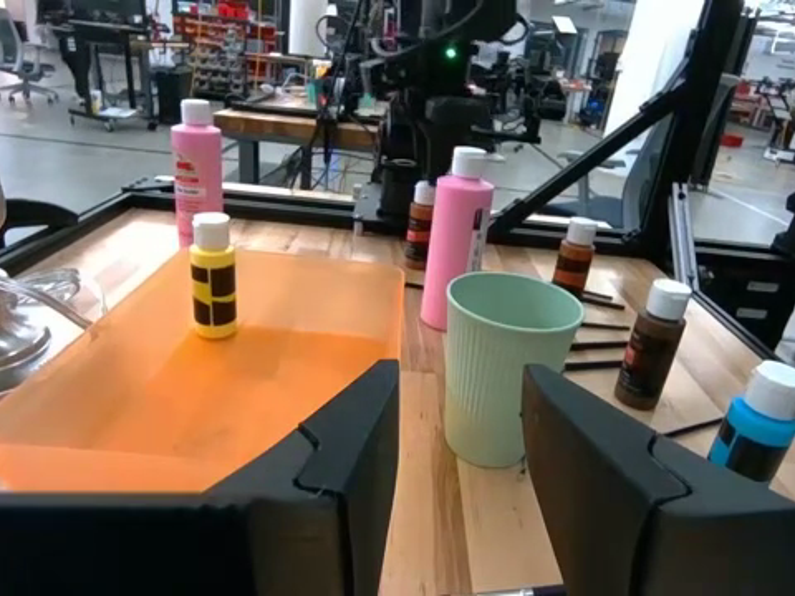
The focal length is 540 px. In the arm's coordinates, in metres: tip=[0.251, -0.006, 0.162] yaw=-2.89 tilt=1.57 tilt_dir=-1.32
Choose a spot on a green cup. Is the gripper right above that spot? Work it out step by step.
Green cup: pixel (510, 365)
Where the gripper would land: below the image
Offset right in the image ≈ 0.056 m
Offset up in the image ≈ 0.188 m
Image right, in the arm's axes = (cos(yaw), sin(yaw)) = (cos(-2.89), sin(-2.89)) = (-0.969, -0.249)
Image up, in the arm's axes = (-sin(yaw), cos(yaw)) = (0.249, -0.969)
Move = offset right × image right + offset up × image up = 0.056 × (-0.969, -0.249) + 0.188 × (0.249, -0.969) = (-0.007, -0.196) m
Goal = tip + move = (0.251, -0.006) + (-0.007, -0.196) = (0.244, -0.202) m
Length of the move = √((-0.007)² + (-0.196)²) = 0.196 m
Lined up (within 0.02 m)? 0.196 ≥ 0.02, so no
